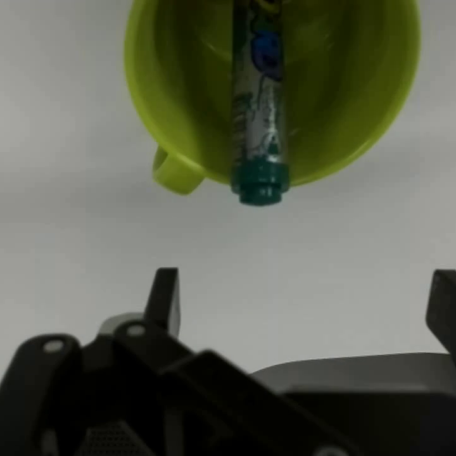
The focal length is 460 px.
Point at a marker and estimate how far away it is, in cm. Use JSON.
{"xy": [258, 114], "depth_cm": 16.1}
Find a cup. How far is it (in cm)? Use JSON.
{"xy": [351, 95], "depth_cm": 17.3}
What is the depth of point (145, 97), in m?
0.148
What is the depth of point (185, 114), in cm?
17.6
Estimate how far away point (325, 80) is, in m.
0.199
